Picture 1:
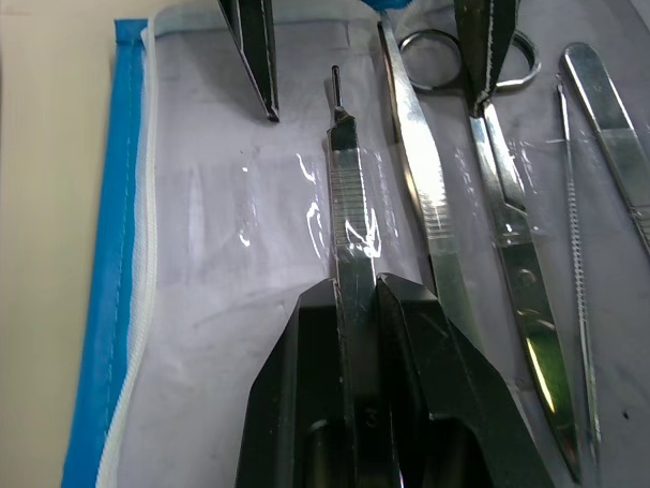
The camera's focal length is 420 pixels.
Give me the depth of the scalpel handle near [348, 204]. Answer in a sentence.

The scalpel handle near [348, 204] is at a depth of 11.8 cm.

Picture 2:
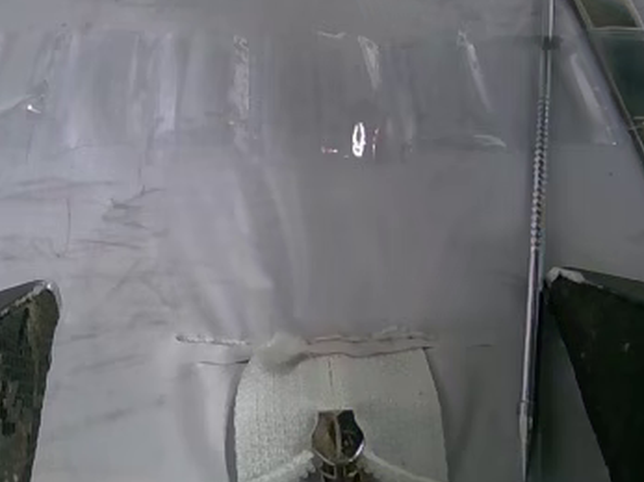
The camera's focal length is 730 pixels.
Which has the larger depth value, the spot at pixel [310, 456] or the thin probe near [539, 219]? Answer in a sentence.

In this photo, of the spot at pixel [310, 456] and the thin probe near [539, 219], the more distant one is the thin probe near [539, 219].

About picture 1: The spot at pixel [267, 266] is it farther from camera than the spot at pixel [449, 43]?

No.

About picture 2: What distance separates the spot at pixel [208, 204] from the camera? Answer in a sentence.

From the lens, the spot at pixel [208, 204] is about 12.0 cm away.

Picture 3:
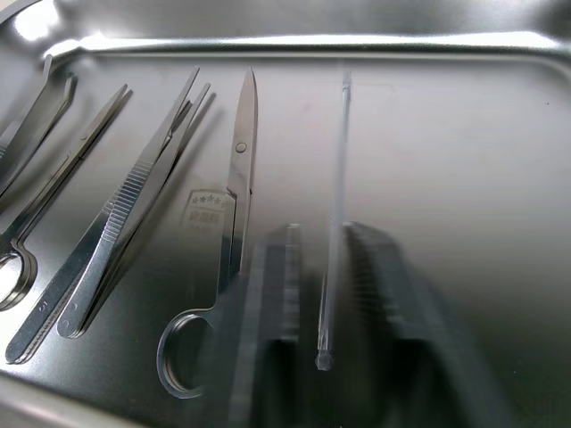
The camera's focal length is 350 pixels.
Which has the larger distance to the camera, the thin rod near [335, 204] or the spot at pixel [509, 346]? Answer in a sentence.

Checking the thin rod near [335, 204] against the spot at pixel [509, 346], the farther from the camera turns out to be the thin rod near [335, 204].

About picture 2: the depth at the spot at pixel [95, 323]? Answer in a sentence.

The depth at the spot at pixel [95, 323] is 10.6 cm.

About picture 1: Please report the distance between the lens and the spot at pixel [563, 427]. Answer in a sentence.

The range from the camera to the spot at pixel [563, 427] is 9.8 cm.

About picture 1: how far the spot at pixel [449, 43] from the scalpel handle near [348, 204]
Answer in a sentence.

The actual distance between the spot at pixel [449, 43] and the scalpel handle near [348, 204] is close to 6.9 cm.

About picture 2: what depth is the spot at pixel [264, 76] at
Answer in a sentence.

Seen from the camera, the spot at pixel [264, 76] lies at a depth of 14.0 cm.

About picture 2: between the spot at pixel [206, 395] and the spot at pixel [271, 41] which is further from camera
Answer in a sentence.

For the spot at pixel [206, 395] versus the spot at pixel [271, 41], the deeper object is the spot at pixel [271, 41].

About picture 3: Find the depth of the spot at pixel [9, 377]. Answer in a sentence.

In camera coordinates, the spot at pixel [9, 377] has a depth of 10.3 cm.

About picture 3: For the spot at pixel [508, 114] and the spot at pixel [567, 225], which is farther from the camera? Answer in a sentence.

Out of the spot at pixel [508, 114] and the spot at pixel [567, 225], the one further from the camera is the spot at pixel [508, 114].

